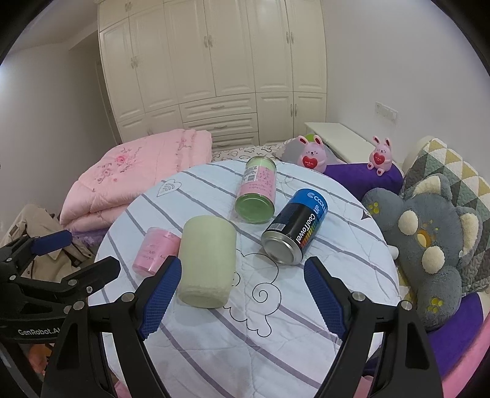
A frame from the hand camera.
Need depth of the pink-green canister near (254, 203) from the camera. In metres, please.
0.303
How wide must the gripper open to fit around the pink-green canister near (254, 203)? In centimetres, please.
6.1
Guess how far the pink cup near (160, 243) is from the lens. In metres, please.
0.243
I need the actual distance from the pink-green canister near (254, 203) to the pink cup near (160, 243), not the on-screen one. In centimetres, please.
15.6
